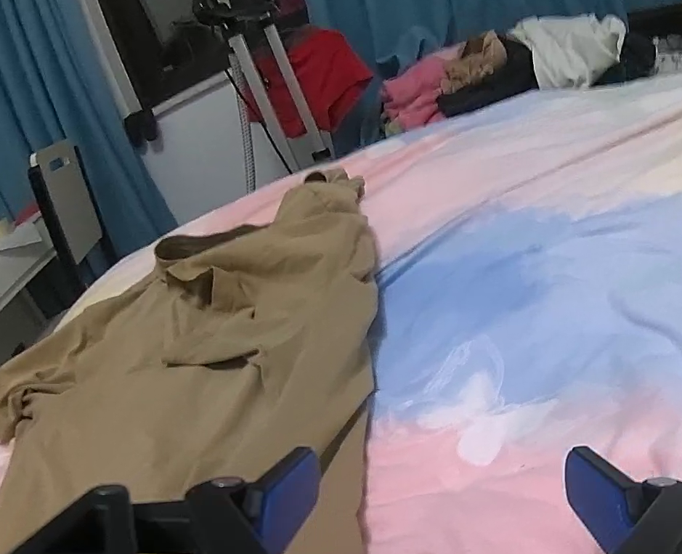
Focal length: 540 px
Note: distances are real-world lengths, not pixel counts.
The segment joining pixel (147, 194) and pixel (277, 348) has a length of 169cm.
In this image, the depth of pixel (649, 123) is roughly 53cm.
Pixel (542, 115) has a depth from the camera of 64cm.
